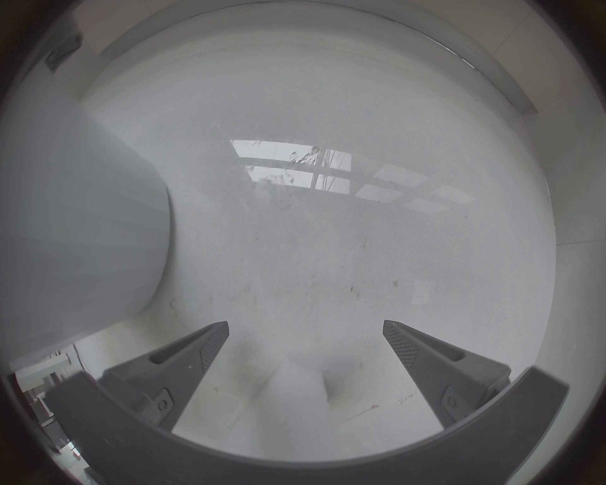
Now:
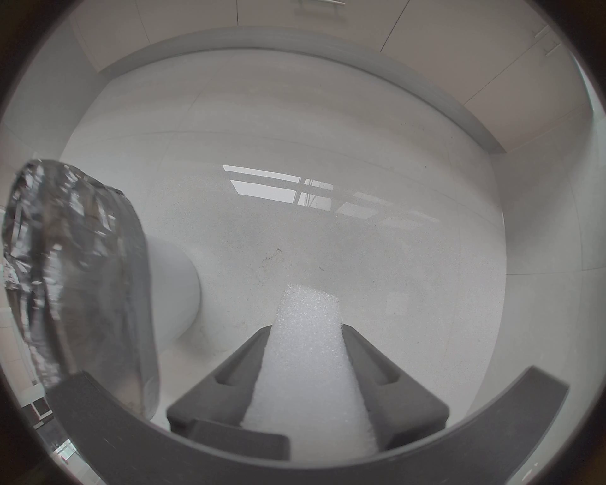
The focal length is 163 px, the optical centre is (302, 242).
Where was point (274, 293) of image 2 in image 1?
[314, 221]
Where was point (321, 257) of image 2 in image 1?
[391, 163]
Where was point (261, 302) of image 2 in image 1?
[286, 240]
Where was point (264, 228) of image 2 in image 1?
[291, 117]
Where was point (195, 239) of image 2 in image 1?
[177, 146]
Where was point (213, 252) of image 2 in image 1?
[202, 158]
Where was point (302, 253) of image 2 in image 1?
[361, 153]
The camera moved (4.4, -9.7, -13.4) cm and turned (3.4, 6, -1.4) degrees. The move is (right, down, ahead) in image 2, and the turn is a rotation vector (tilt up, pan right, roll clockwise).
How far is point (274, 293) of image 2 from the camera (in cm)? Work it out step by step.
Match in image 1: (314, 221)
Lens distortion: small
Corrected for the turn = (314, 221) rotated by (-3.4, -6, 1.4) degrees = (297, 231)
Disparity in y = 231 - 293 = -62 px
Pixels from centre = 231 - 242 = -11 px
Depth = (focal length * move down - pixels from centre * move ahead) / disparity = (163 * (-9.7) - (-11) * (-13.4)) / (-62) = (-1581.1 - 147.4) / (-62) = -1728.5 / (-62) = 27.9 cm
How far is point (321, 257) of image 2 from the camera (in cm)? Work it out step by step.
Match in image 1: (391, 163)
Lens distortion: too large to triangulate
Depth ~ 29.4 cm
